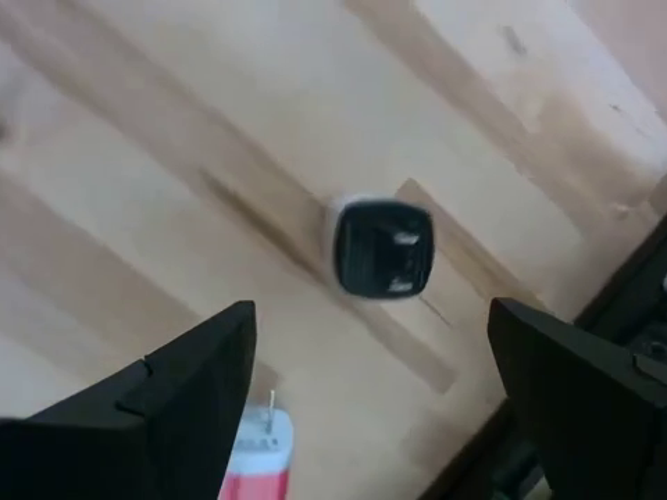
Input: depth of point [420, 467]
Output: 0.187 metres.
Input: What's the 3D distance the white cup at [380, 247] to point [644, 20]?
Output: 0.139 metres.
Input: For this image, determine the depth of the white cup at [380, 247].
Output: 0.133 metres.
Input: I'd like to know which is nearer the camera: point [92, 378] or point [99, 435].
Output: Point [99, 435].
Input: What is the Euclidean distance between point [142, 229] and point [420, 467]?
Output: 0.144 metres.
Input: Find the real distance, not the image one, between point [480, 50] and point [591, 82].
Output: 0.047 metres.
